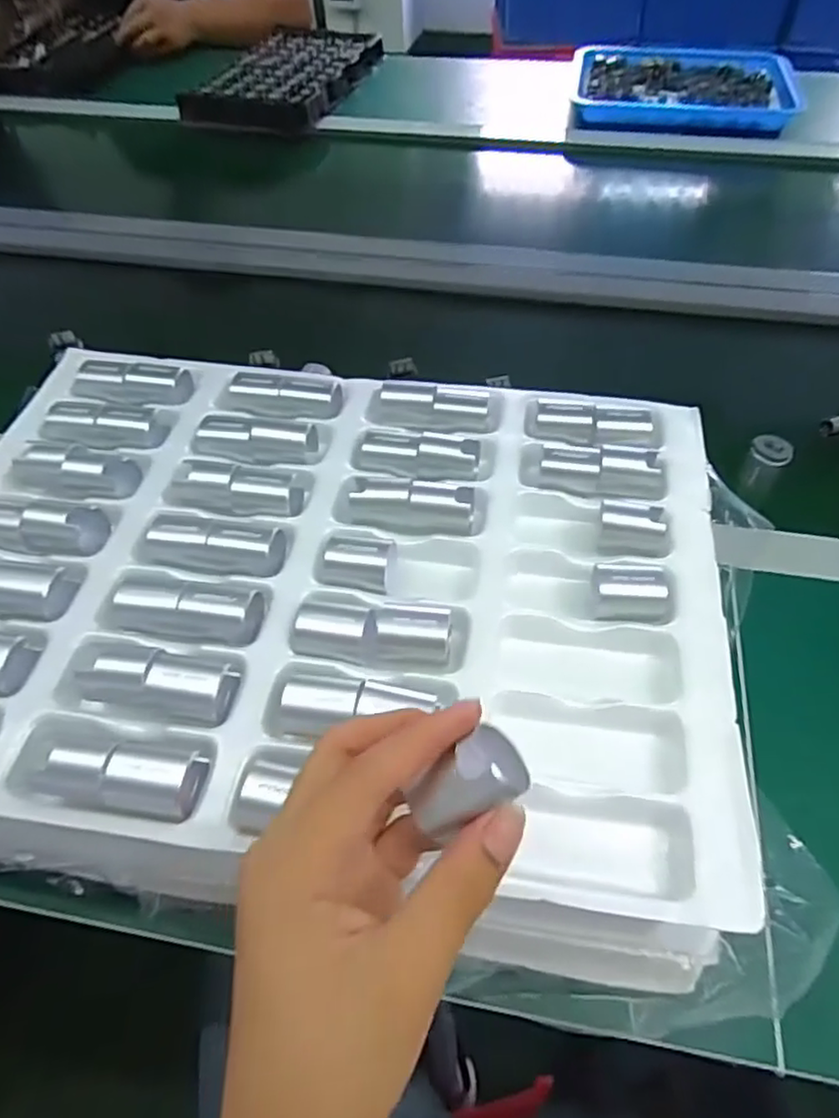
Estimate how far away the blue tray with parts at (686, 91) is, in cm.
101.8
